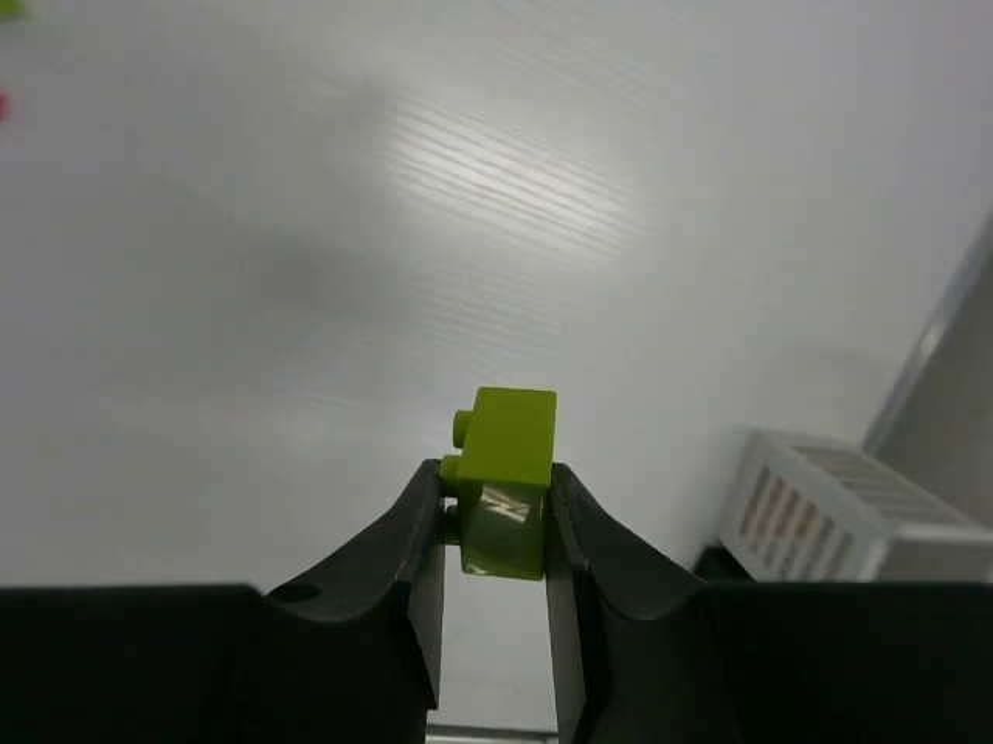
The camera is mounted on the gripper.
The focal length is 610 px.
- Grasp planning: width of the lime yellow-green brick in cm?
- 2.3 centimetres or so.
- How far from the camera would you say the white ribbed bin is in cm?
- 29.3 centimetres from the camera.
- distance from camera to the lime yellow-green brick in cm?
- Approximately 13.7 centimetres.
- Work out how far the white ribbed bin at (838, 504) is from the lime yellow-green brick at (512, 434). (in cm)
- I'd say 22.8 centimetres.
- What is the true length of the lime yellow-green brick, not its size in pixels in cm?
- Roughly 4.4 centimetres.
